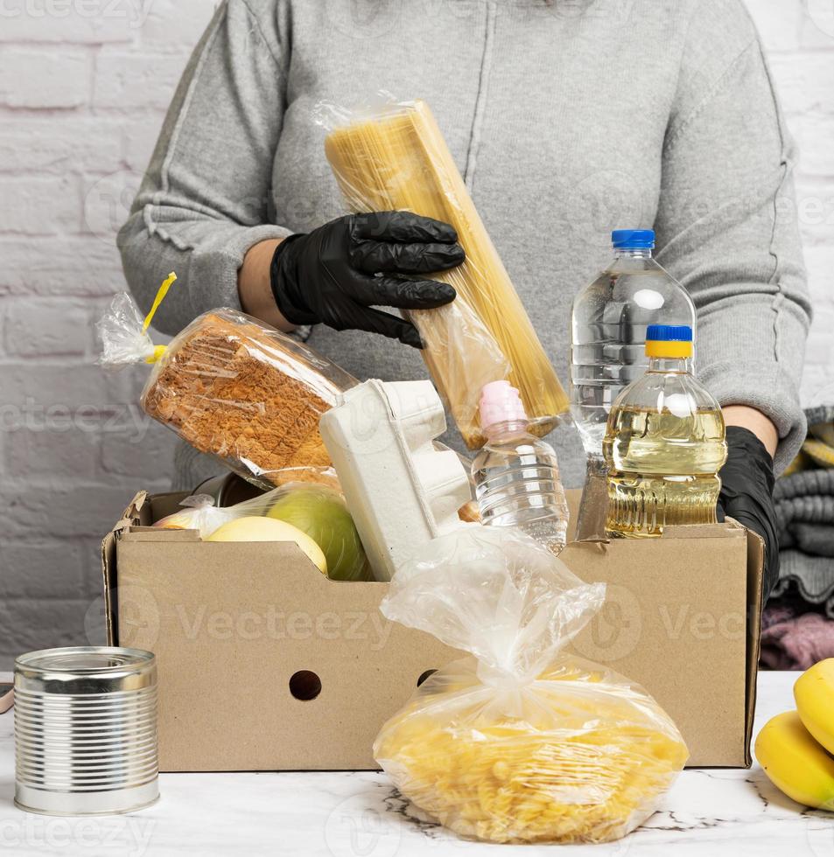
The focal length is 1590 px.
* **approx. length of the plastic bag of spaghetti @ [481, 282] (inches):** 11.3
* **longest side of the cardboard donation box @ [365, 665] (inches):** 16.6
* **the plastic bag of pasta @ [521, 701] end-to-end length (inches):** 8.1
* **the loaf of bread in plastic bag width across (inches):** 4.2
